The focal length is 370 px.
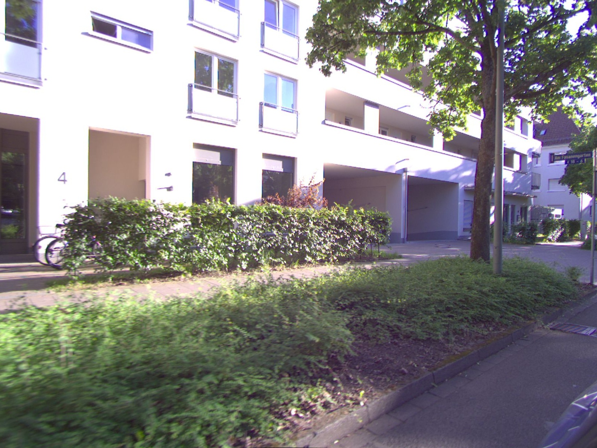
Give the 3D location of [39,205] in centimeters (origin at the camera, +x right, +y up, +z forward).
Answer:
(-662, 46, 926)

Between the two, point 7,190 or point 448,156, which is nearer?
point 7,190

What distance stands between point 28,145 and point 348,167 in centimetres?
1293

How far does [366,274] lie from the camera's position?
6.42 m

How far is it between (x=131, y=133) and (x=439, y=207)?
20492 mm

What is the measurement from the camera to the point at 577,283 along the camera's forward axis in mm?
8223

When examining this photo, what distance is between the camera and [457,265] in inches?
282

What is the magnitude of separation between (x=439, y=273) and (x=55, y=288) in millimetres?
6506

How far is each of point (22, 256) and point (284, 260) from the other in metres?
7.56

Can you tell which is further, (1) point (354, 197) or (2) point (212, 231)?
(1) point (354, 197)

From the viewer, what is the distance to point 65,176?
9518 millimetres

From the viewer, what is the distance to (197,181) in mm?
16234

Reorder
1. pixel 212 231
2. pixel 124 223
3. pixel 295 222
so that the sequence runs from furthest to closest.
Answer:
pixel 295 222, pixel 212 231, pixel 124 223

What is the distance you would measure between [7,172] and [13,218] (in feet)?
4.35

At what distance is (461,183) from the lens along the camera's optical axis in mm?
24251

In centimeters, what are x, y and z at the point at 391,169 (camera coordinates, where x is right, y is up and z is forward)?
(479, 270, 1925)

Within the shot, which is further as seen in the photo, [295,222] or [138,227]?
[295,222]

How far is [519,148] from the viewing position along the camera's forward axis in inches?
1211

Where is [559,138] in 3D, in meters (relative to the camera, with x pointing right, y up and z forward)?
(31.00, 9.79, 45.04)

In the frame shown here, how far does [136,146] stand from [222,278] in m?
7.67

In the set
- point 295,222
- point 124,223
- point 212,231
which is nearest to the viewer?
point 124,223

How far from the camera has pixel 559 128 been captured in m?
46.2

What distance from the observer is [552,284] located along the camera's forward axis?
6.82 meters
